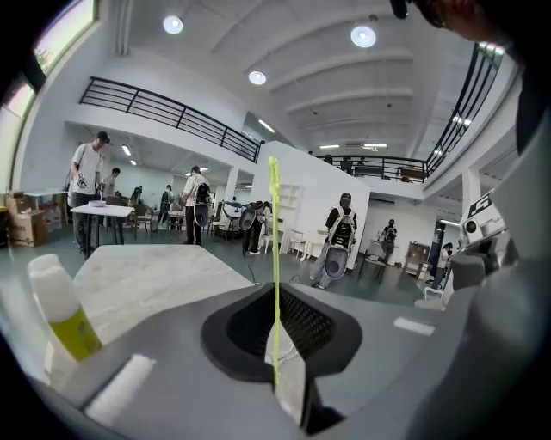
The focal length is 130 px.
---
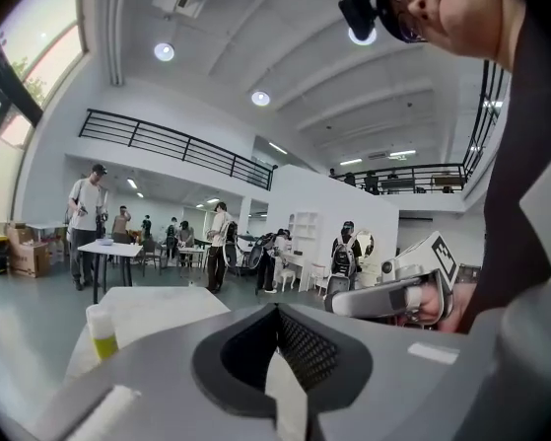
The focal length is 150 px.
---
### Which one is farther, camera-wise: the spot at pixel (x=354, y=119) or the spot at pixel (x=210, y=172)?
The spot at pixel (x=354, y=119)

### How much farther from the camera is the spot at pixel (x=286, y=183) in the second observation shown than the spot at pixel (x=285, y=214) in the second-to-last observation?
0.85 metres

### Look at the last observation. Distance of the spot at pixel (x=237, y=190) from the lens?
4.47 metres

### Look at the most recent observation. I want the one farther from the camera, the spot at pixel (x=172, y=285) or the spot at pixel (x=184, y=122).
The spot at pixel (x=184, y=122)

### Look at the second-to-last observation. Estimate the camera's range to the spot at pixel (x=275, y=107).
4.57 metres

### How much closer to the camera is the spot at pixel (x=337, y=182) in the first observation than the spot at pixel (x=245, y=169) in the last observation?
1.86 metres

